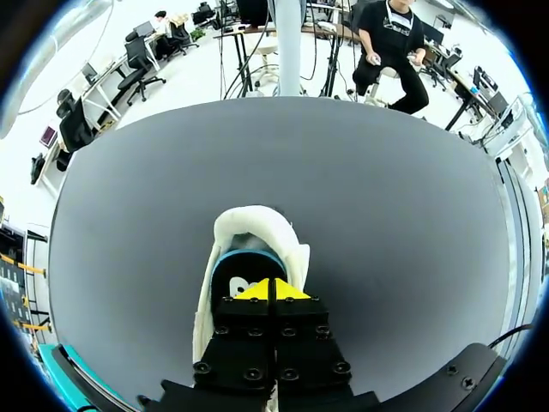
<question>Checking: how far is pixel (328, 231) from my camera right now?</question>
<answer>I'd estimate 21.4 cm.</answer>
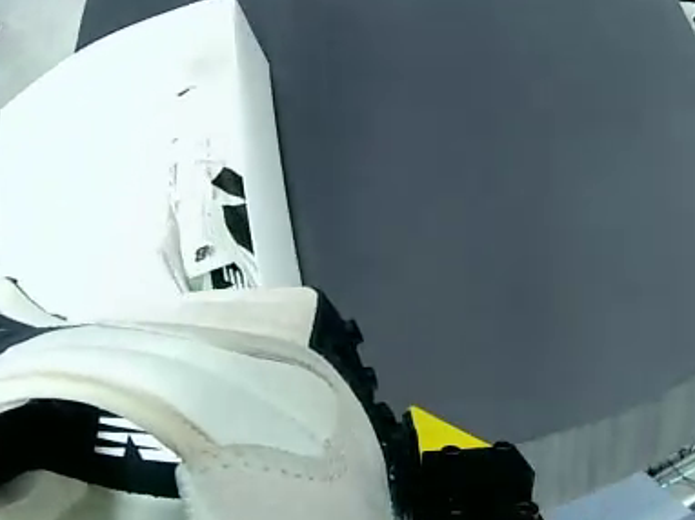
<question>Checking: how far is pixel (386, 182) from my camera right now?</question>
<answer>I'd estimate 38.9 cm.</answer>
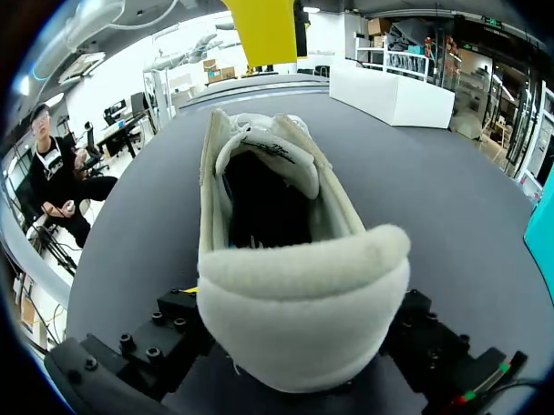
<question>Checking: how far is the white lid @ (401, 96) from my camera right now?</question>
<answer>I'd estimate 33.5 cm.</answer>
